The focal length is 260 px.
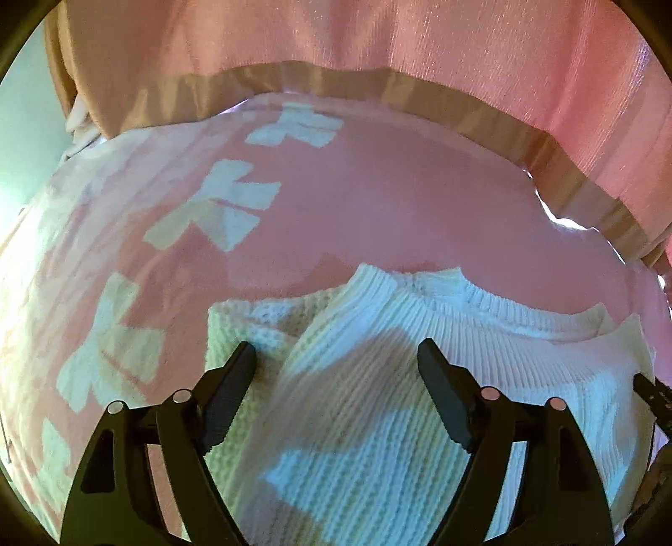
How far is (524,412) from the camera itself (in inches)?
2.39

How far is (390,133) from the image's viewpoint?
27.0cm

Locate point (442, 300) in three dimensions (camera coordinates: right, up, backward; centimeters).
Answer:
(6.5, -1.7, -15.3)

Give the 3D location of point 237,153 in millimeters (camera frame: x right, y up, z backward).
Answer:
(-98, 116, -218)

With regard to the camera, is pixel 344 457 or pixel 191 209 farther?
pixel 191 209

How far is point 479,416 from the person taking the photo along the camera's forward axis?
6.4 cm

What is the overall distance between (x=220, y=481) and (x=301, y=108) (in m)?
0.351

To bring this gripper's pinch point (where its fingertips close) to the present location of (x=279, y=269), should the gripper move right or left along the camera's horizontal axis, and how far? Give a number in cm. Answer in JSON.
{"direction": "left", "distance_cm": 3.7}

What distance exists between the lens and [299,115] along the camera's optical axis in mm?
263

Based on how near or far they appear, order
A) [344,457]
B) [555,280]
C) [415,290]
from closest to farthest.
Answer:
[344,457], [415,290], [555,280]

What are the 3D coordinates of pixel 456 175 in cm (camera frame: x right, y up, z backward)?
(13.2, 10.9, -25.2)

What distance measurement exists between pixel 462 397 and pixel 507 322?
109 millimetres

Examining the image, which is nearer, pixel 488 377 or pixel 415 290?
pixel 488 377

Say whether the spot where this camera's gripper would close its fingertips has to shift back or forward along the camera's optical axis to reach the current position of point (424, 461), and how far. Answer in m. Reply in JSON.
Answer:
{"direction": "back", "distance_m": 0.040}

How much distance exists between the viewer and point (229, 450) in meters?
0.092

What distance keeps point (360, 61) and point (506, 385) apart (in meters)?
0.314

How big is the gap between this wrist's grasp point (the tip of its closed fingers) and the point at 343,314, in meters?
0.015

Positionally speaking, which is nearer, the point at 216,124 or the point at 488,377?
the point at 488,377

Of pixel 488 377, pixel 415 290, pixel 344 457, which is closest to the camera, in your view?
pixel 344 457

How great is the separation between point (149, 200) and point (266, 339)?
17.6 centimetres

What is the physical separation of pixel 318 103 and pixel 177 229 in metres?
0.222

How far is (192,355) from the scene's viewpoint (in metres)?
0.125

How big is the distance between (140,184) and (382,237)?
23.4cm

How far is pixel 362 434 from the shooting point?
0.319 feet

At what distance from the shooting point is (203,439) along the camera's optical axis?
0.187ft

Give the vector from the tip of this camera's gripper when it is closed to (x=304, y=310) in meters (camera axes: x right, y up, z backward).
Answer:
(-0.017, 0.016, -0.005)

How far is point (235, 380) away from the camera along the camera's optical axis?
8.9 cm
